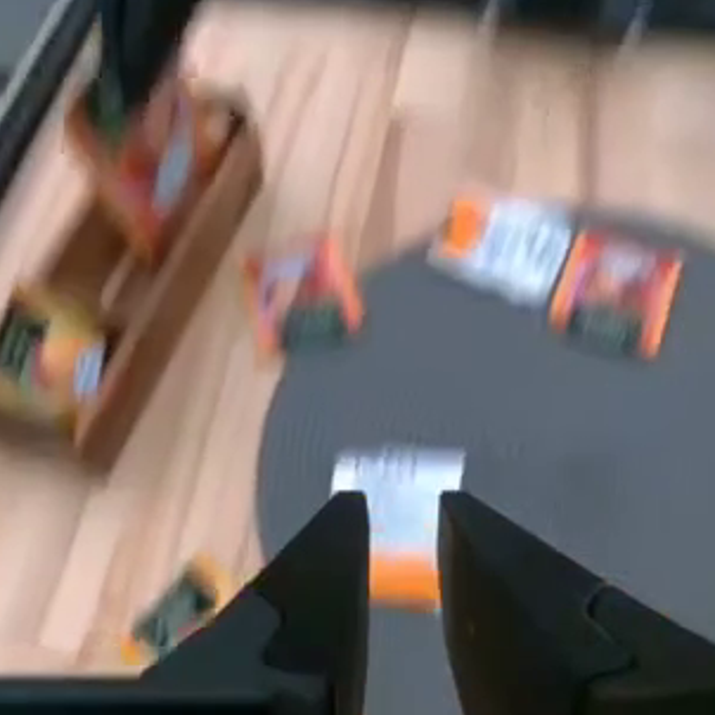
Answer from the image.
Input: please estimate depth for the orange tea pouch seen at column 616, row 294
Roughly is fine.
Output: 47 cm
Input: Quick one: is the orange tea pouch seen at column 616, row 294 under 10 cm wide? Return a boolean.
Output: True
